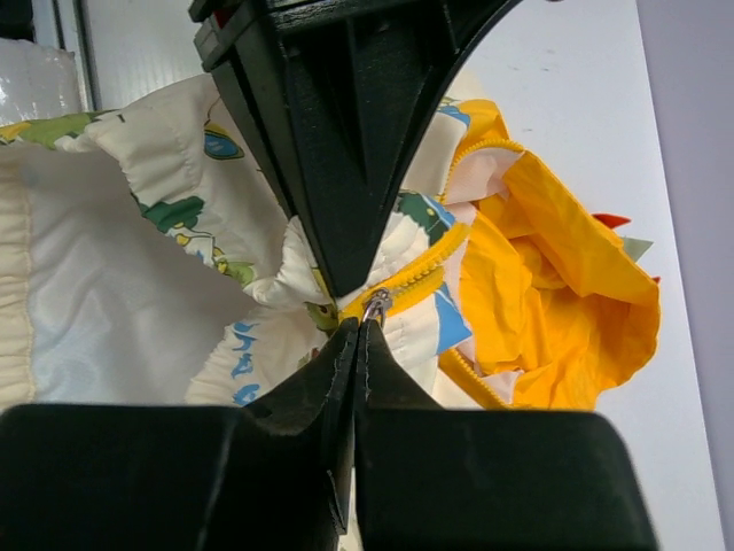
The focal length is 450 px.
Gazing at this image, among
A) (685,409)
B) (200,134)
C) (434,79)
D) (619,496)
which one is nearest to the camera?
(619,496)

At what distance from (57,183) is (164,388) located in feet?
0.384

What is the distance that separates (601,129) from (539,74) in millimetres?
123

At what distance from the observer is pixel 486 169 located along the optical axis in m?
0.344

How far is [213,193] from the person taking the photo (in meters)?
0.165

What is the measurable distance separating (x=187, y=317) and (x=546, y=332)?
0.292m

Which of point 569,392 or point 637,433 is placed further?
point 637,433

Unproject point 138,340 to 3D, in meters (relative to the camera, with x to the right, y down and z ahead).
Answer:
(-0.125, 0.035, 0.237)

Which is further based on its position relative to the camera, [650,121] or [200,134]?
[650,121]

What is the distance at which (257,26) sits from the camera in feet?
0.353

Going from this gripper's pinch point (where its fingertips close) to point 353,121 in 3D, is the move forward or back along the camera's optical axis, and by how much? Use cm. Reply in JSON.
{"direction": "back", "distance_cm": 2.0}

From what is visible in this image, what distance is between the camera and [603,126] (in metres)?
0.550

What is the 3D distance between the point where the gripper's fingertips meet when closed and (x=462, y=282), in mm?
234

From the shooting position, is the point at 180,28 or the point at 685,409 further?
the point at 685,409

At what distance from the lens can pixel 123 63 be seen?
25.0cm

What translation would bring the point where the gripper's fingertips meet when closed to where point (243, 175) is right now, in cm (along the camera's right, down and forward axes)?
(-4.5, -5.6, 2.2)

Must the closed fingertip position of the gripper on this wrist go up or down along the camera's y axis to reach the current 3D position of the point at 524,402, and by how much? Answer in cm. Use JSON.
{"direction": "down", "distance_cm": 8.7}

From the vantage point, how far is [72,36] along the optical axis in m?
0.238

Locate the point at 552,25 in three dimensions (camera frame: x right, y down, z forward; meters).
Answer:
(0.200, -0.281, 0.509)

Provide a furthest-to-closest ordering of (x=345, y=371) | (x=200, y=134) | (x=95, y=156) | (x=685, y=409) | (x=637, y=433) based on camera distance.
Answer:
1. (x=685, y=409)
2. (x=637, y=433)
3. (x=95, y=156)
4. (x=200, y=134)
5. (x=345, y=371)

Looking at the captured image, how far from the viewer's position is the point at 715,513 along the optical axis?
0.611m

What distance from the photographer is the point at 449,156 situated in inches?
11.57

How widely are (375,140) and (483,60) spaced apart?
353 millimetres

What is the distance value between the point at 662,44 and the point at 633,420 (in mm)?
518

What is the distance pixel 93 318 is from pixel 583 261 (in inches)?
14.01

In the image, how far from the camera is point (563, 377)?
39.4cm

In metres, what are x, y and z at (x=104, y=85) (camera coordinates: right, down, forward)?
(-0.149, -0.103, 0.245)
